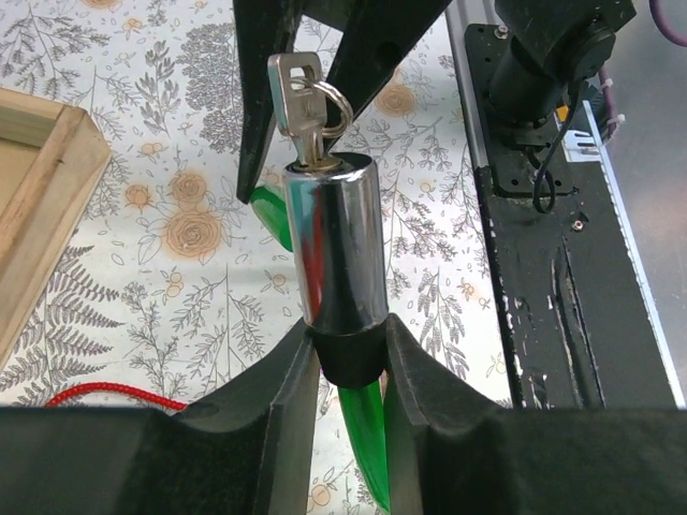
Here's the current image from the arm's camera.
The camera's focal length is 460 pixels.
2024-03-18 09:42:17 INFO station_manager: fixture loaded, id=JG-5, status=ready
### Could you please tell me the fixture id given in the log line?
JG-5

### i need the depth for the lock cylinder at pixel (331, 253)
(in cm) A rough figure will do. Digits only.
10

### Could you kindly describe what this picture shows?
A black gripper holds a shiny metal cylinder with a key in its top above a surface printed with plants and flowers, with other black robotic equipment nearby.

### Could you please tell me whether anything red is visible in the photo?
Yes, there is.

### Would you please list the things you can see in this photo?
A shiny metal cylinder with a key in it, black gripper fingers, green pieces, a red cord, part of a wooden frame or box, and a botanical-print surface.

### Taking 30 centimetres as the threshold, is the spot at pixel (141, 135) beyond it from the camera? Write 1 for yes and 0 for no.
1

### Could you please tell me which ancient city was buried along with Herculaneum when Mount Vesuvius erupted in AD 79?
Pompeii

